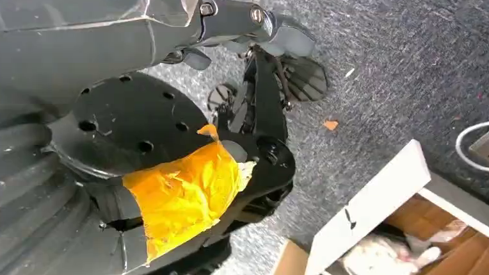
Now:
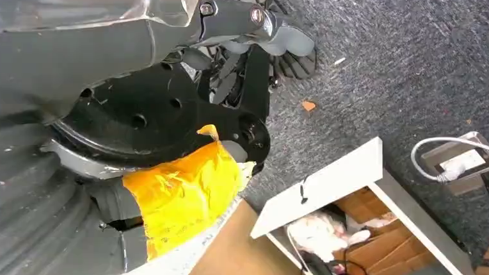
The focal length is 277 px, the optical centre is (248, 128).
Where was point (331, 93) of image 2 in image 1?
[350, 107]
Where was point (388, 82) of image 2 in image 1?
[406, 80]
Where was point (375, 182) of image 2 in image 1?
[425, 186]
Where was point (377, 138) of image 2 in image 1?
[413, 140]
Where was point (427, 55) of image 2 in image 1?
[438, 43]
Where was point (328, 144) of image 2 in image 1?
[363, 159]
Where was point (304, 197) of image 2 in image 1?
[353, 222]
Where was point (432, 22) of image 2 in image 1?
[432, 11]
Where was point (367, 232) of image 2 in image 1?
[436, 249]
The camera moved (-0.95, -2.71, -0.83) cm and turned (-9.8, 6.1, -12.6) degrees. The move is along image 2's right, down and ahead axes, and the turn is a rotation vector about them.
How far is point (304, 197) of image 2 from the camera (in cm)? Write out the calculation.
In image 1: (353, 222)
Lens distortion: small
Corrected for the turn = (353, 222) rotated by (9.8, -6.1, 12.6) degrees = (301, 186)
Shift in y = 186 - 197 = -11 px
Pixels from centre = 186 - 128 = 58 px
Depth = (focal length * move down - pixels from centre * move ahead) / shift = (277 * (-2.71) - 58 * (-0.83)) / (-11) = (-750.67 - (-48.14)) / (-11) = -702.53 / (-11) = 63.9 cm
